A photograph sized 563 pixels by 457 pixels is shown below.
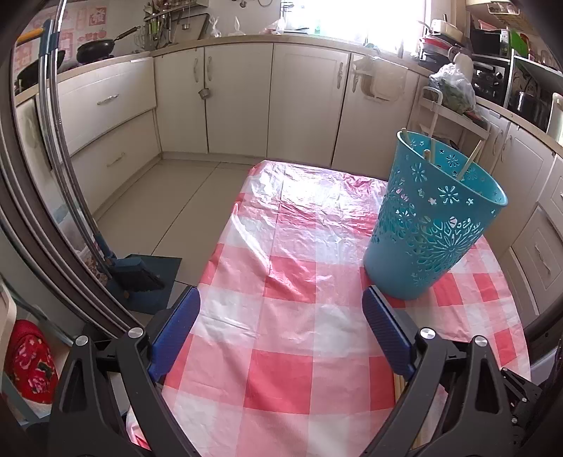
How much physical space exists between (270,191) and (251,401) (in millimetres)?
291

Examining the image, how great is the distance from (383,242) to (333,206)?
0.460ft

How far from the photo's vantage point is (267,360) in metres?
0.164

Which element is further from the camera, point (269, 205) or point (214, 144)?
point (214, 144)

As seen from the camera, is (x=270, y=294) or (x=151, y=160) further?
(x=151, y=160)

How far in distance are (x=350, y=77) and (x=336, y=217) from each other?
90.0 cm

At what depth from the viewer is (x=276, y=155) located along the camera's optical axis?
1196 millimetres

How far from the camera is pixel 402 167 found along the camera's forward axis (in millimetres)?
159

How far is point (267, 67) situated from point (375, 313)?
112.8cm

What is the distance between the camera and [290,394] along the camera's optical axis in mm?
141

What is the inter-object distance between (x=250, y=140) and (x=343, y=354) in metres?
1.179

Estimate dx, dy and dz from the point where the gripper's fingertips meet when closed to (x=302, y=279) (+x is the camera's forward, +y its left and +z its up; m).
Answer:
(0.102, -0.025, -0.021)

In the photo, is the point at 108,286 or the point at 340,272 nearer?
the point at 340,272

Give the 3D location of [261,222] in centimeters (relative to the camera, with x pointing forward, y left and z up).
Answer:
(29.1, 2.5, 0.8)

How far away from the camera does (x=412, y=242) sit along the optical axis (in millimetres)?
167

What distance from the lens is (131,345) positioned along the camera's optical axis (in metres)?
0.057

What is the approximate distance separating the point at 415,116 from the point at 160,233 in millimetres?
1348

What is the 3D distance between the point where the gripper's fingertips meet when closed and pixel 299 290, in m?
0.099

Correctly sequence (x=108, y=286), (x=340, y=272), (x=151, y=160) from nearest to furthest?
(x=340, y=272) < (x=108, y=286) < (x=151, y=160)

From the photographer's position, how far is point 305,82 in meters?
0.882

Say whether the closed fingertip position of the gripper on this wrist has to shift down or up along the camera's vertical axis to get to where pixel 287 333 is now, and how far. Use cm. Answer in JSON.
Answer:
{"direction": "down", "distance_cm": 6.3}

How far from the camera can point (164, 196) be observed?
101.7cm

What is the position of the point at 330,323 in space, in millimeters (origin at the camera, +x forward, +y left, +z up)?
(196, -50, -93)

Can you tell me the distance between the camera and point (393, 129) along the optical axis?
0.940 meters

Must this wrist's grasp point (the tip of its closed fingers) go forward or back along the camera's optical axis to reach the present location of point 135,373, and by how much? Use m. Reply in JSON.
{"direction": "back", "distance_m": 0.085}

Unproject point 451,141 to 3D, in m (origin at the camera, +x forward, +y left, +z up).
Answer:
(0.781, -0.875, 0.444)

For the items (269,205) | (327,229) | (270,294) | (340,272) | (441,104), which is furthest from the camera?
(441,104)
